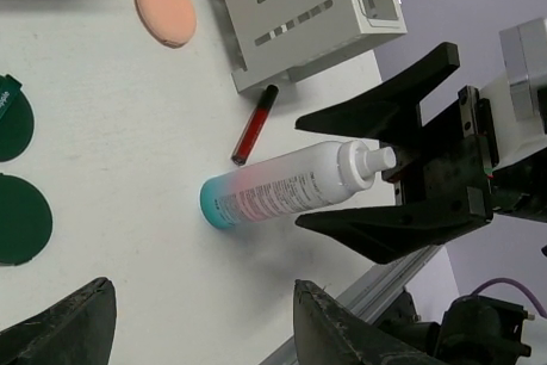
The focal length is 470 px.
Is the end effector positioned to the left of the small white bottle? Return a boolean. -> True
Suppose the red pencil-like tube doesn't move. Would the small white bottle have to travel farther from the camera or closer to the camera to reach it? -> Farther
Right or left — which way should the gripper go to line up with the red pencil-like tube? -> Right
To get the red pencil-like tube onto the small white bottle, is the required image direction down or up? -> Down
